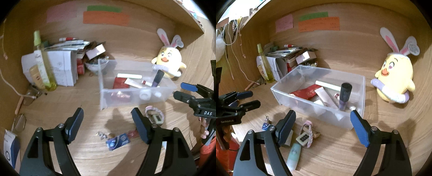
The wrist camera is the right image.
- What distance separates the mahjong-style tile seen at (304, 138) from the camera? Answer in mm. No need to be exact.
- 166 millimeters, roughly.
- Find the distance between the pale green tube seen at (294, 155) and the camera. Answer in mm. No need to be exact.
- That's 136 millimeters.
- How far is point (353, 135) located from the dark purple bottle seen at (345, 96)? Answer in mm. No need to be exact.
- Roughly 102 millimeters in a straight line.
